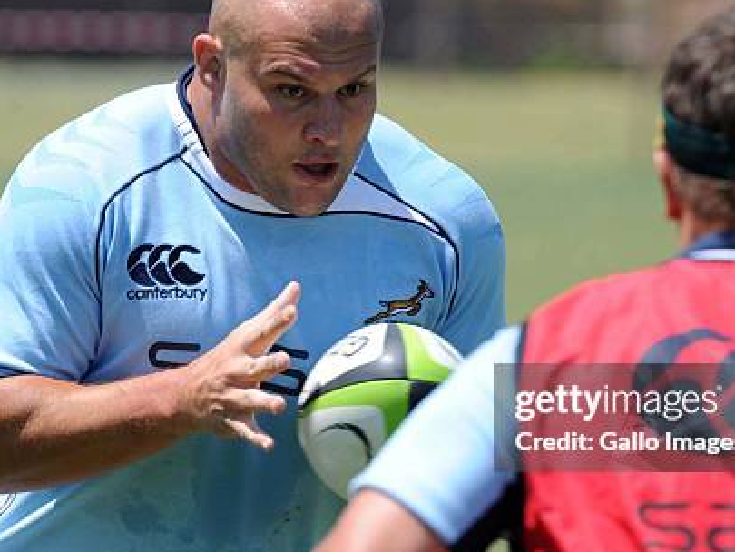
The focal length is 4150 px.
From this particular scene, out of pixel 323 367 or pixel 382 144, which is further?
pixel 382 144

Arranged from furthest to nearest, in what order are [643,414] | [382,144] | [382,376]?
[382,144]
[382,376]
[643,414]

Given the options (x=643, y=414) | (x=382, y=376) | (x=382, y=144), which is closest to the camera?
(x=643, y=414)

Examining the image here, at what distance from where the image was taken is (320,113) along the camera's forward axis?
362 inches

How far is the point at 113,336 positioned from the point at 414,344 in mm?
978

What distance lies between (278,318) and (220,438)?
122 cm

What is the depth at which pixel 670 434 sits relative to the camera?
6387 mm

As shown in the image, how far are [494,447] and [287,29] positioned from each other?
3012 mm

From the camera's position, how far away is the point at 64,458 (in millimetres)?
8839

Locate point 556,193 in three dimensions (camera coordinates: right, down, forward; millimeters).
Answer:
(2237, -979, 49148)

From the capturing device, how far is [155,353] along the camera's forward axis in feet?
30.9

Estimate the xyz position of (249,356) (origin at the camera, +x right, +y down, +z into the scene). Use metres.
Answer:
(-0.23, 0.15, 7.95)

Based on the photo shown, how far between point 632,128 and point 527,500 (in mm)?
61596

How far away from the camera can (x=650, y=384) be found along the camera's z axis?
634 centimetres

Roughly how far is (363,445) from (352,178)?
5.33 ft

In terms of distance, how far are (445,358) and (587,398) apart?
243 cm

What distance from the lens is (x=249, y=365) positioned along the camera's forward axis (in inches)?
311

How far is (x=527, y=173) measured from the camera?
53.7 meters

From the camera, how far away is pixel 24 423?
886 centimetres

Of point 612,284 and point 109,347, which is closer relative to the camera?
point 612,284

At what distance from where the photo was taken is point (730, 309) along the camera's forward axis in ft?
20.6

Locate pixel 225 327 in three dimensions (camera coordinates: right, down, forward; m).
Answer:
(-0.32, 0.12, 9.52)

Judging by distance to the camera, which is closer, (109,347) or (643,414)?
(643,414)
